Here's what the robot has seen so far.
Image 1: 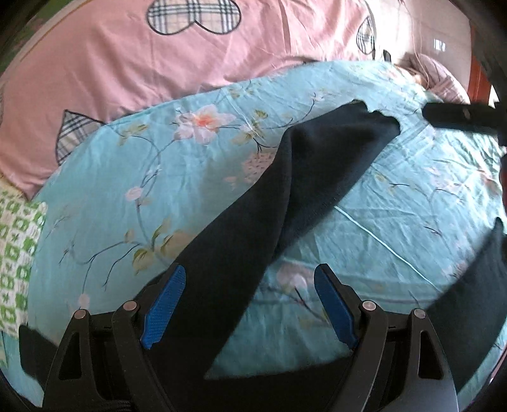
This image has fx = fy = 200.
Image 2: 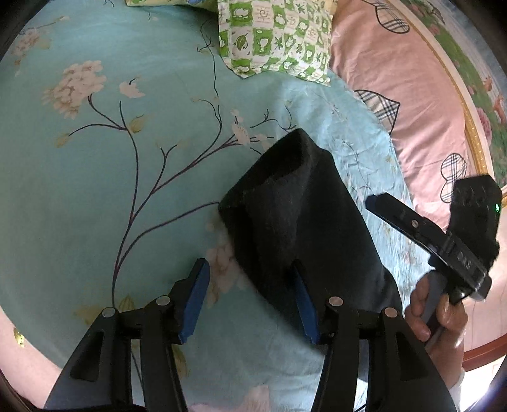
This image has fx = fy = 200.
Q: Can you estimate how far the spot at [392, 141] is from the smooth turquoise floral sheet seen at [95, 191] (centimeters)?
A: Around 69.3 cm
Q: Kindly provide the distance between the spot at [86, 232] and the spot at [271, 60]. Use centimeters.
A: Around 34.2 cm
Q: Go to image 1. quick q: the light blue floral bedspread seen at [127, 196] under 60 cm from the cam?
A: Yes
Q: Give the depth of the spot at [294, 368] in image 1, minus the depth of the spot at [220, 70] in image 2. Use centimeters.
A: -8.8 cm
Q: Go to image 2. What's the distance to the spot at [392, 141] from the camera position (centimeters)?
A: Around 46.4 cm
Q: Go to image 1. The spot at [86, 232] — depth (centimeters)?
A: Around 22.6 cm
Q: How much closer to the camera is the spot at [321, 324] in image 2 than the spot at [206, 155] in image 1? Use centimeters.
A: 20.4 cm
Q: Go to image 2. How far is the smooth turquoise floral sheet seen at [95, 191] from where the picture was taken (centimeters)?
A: Around 8.9 cm
